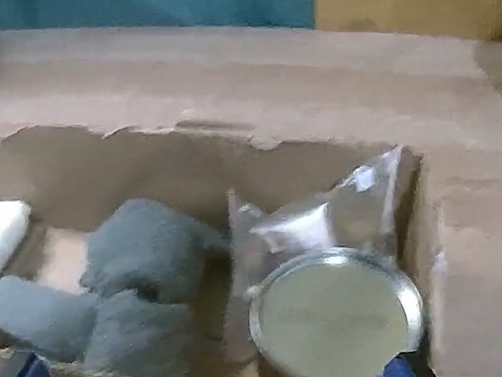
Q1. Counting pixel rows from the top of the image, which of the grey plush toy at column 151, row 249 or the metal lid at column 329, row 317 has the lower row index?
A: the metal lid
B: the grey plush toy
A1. B

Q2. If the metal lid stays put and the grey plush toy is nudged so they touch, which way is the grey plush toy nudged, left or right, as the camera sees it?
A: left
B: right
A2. B

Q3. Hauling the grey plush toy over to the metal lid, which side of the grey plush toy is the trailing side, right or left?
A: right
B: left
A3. B

